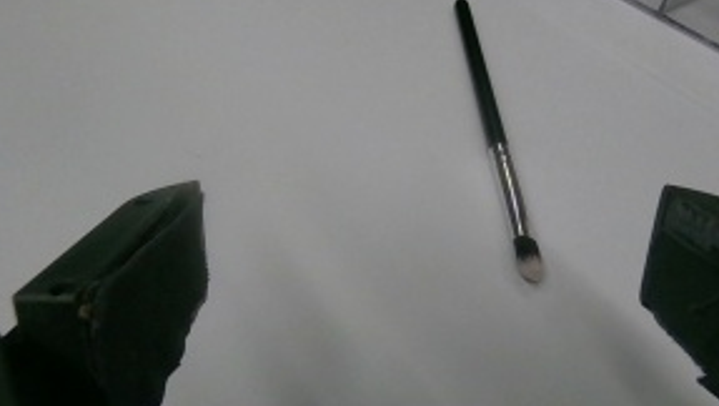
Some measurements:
Operator: Out of pixel 3,109 and pixel 537,194, which is closer in?
Robot: Pixel 537,194 is the nearer one.
Operator: Out of pixel 174,291 and pixel 38,121, which is closer in?
Robot: Pixel 174,291 is the nearer one.
Operator: Out of pixel 61,171 and pixel 562,61, which is closer in?
Robot: Pixel 61,171 is the nearer one.
Operator: What's the z-distance of pixel 707,106 from the camera, in centimetres?
Robot: Its depth is about 21.6 centimeters.
